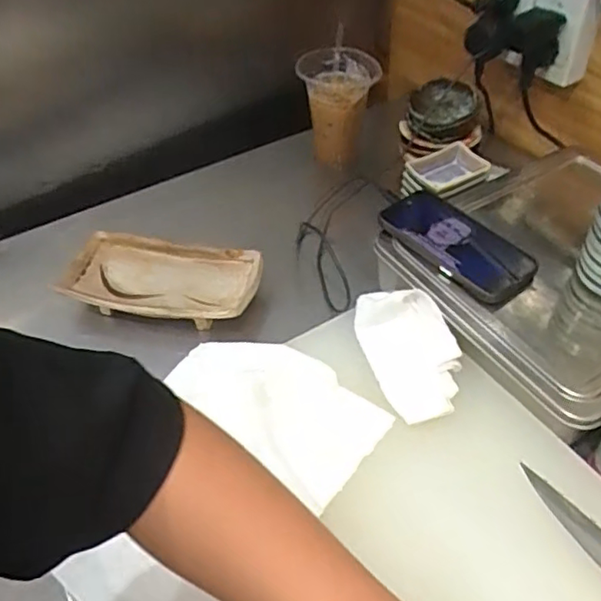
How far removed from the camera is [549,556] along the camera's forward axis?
45.0 centimetres

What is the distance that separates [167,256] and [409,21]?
60.3 cm

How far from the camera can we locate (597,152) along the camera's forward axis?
81.2 centimetres

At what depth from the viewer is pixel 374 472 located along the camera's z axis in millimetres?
501

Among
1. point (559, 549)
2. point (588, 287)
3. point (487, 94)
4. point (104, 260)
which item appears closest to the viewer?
point (559, 549)

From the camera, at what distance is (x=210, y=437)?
1.085 feet

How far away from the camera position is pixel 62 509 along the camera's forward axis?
287 millimetres

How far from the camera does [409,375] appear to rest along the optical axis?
551 mm

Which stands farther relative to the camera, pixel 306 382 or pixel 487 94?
pixel 487 94

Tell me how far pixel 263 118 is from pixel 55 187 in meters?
0.36

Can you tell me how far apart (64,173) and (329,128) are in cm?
39.3

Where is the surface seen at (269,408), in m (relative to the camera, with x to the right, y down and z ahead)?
(-0.028, 0.098, 0.550)

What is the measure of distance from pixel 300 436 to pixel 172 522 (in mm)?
232

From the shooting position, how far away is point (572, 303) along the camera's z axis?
62.1cm

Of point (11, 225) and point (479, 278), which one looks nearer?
point (479, 278)

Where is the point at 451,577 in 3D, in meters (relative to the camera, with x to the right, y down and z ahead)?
(0.111, 0.204, 0.444)

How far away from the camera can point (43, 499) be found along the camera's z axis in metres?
0.28

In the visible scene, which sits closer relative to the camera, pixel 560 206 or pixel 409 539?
pixel 409 539

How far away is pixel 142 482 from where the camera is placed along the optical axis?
0.30 metres

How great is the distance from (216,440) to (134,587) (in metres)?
0.18

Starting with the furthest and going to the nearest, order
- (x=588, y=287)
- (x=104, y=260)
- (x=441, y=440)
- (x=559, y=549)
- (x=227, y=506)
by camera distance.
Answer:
(x=104, y=260) > (x=588, y=287) > (x=441, y=440) > (x=559, y=549) > (x=227, y=506)

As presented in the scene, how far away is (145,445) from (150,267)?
0.45 meters

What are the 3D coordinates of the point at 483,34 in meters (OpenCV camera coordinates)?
(0.238, -0.347, 0.788)
